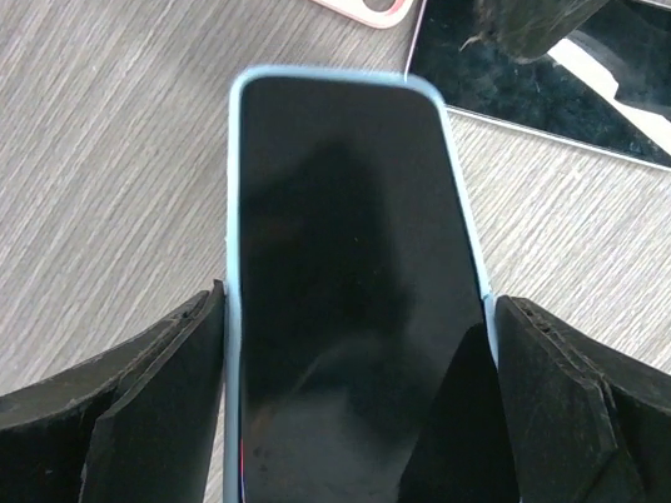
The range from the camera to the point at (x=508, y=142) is 258 millimetres.
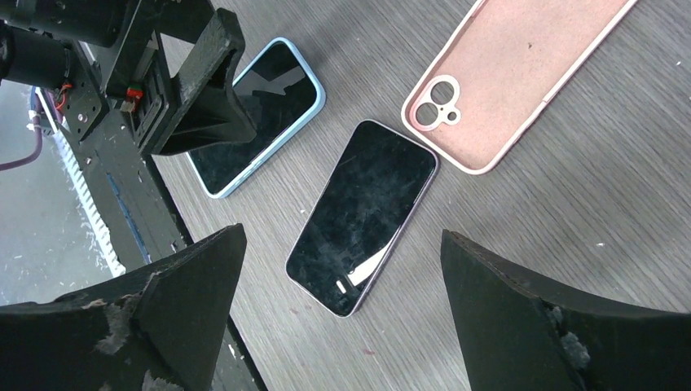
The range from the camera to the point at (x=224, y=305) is 129 millimetres.
